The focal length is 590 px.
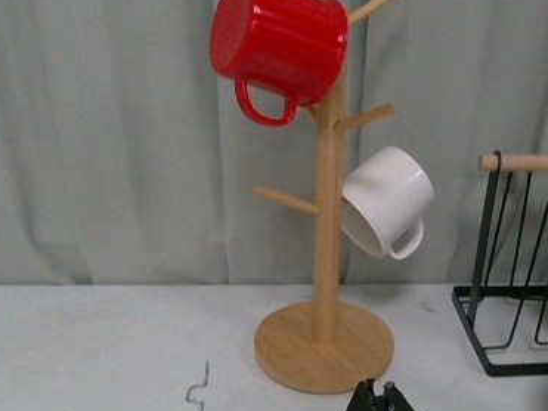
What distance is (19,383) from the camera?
0.501 m

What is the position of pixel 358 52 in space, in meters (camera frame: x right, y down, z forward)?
(0.071, -0.126, 0.501)

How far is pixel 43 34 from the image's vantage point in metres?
0.496

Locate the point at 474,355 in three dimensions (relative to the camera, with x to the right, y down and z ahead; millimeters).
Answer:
(183, 136, 517)

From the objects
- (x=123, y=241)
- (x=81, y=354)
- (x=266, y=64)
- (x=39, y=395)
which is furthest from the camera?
(x=123, y=241)

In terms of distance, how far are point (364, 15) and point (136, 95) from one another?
213 mm

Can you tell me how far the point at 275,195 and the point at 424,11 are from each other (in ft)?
0.640

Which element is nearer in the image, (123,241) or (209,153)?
(209,153)

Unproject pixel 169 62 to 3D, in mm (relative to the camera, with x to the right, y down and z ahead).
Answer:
(-88, -119, 517)

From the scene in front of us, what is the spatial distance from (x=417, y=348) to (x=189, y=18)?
13.73 inches

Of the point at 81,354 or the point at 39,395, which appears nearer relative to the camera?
the point at 39,395

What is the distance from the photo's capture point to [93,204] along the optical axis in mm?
578

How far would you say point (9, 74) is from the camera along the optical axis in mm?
527

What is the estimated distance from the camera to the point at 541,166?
474mm

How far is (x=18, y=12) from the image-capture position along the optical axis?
1.653 ft

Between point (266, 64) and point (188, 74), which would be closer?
point (266, 64)

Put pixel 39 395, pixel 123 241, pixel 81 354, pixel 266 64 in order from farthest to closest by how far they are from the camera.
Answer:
1. pixel 123 241
2. pixel 81 354
3. pixel 39 395
4. pixel 266 64

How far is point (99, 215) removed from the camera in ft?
1.917

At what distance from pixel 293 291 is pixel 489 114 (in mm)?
263

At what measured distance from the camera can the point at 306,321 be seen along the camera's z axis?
1.803ft

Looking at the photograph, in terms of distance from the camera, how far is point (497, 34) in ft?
1.644

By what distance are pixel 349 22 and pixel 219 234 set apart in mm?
262

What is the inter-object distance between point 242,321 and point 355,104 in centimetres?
23.3
